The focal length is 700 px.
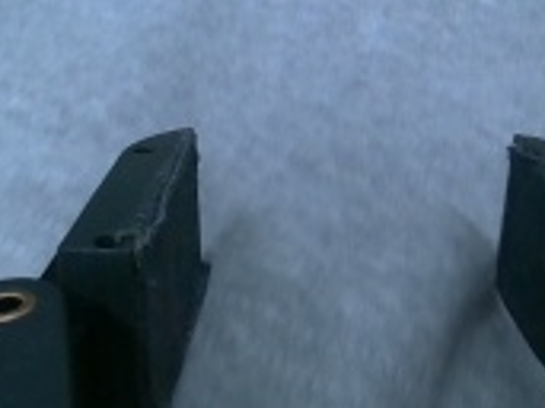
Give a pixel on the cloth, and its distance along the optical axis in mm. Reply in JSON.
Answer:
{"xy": [339, 55], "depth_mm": 158}

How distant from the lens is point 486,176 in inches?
5.08

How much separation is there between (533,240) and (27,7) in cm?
14.2

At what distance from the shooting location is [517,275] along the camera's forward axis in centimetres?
9.8

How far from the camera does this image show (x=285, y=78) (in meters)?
0.155

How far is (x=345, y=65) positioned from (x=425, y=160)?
0.116ft

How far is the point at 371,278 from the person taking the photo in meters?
0.112

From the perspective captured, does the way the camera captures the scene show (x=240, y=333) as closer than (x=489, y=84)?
Yes

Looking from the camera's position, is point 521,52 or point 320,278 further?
point 521,52

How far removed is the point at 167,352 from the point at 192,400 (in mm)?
19

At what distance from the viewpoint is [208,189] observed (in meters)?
0.132

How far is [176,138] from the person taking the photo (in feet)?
0.347

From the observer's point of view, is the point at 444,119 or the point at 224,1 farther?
the point at 224,1

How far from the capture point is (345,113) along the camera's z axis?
144mm

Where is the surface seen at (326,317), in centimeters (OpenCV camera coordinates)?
(0.8, 1.7, 10.7)

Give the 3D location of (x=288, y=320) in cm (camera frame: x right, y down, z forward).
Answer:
(0.3, 1.8, 10.7)

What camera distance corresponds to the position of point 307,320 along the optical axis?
4.21 inches

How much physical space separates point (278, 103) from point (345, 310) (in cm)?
5.7
